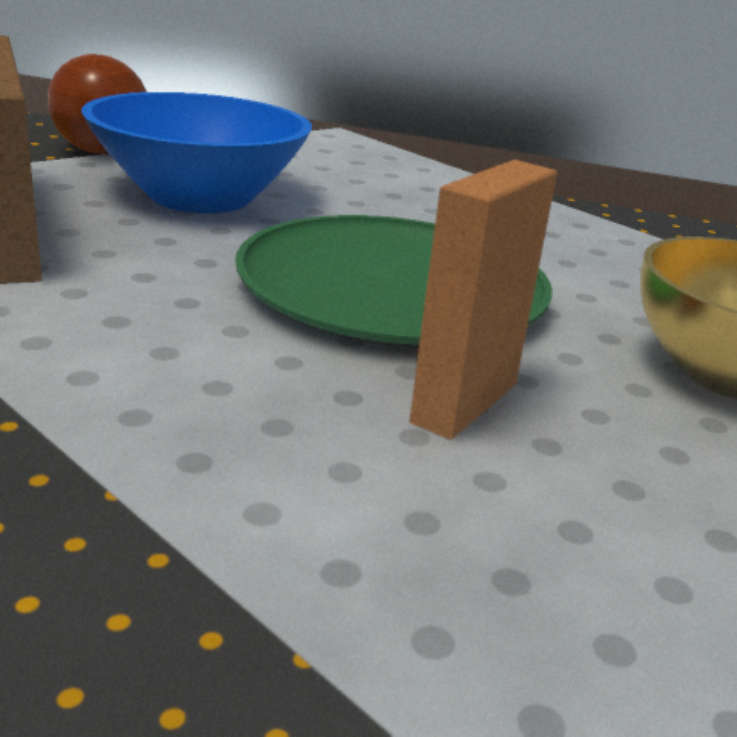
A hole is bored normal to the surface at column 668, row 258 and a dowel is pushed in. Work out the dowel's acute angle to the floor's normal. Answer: Approximately 83°.
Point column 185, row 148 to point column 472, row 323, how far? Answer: Approximately 8 inches.
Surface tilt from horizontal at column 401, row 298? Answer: Approximately 0°.
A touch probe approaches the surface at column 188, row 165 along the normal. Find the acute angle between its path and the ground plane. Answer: Approximately 33°.
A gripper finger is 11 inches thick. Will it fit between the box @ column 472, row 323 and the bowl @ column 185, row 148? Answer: No.
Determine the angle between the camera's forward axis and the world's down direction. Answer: Approximately 62°.
